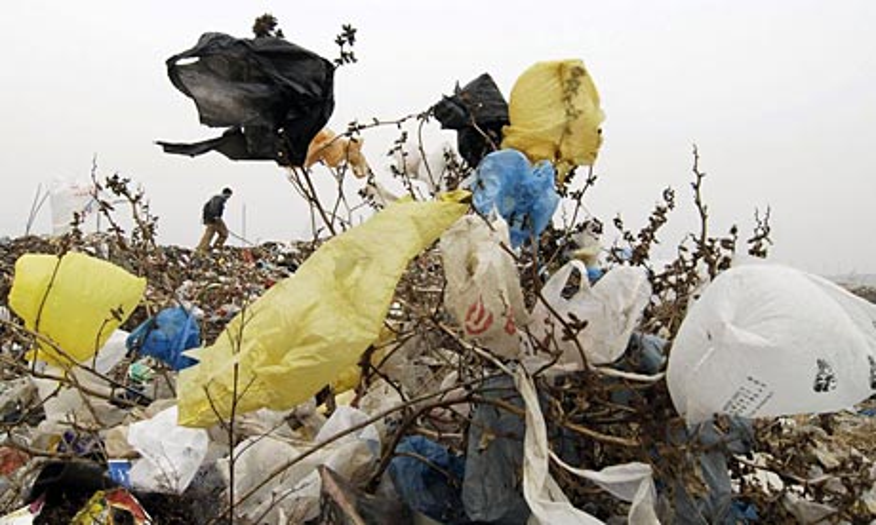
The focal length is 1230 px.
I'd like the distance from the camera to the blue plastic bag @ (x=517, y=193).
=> 223 cm from the camera.
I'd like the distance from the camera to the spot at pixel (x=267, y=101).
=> 218 cm from the camera.
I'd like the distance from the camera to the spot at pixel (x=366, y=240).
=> 187 cm from the camera.
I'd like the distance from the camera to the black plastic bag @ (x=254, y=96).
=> 217 cm from the camera.
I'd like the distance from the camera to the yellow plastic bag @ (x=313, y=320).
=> 183 cm from the camera.
